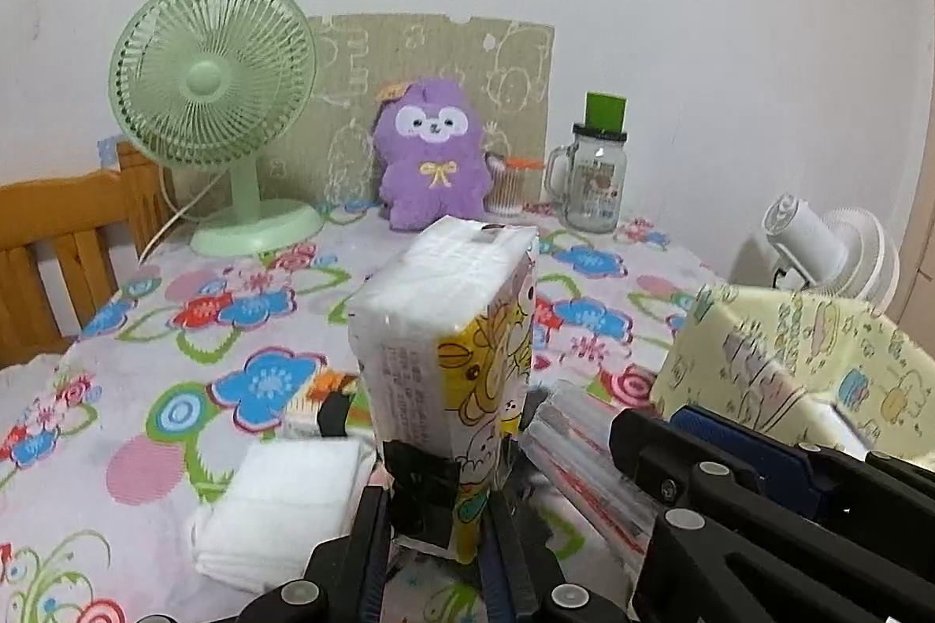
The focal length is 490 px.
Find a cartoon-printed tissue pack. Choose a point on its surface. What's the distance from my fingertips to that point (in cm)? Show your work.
Where the fingertips would meet: at (428, 502), depth ≈ 13.1 cm
Cartoon-printed tissue pack: at (452, 362), depth ≈ 7.9 cm
Forward = object depth − fingertip depth = 7.9 − 13.1 = -5.2 cm
Right of the fingertips ≈ 0.4 cm
Down from the fingertips ≈ -3.7 cm
Total distance = √(forward² + right² + down²) = √((-5.2)² + 0.4² + (-3.7)²) = 6.4 cm
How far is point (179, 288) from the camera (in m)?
0.449
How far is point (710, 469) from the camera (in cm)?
8.7
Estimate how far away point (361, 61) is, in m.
0.557
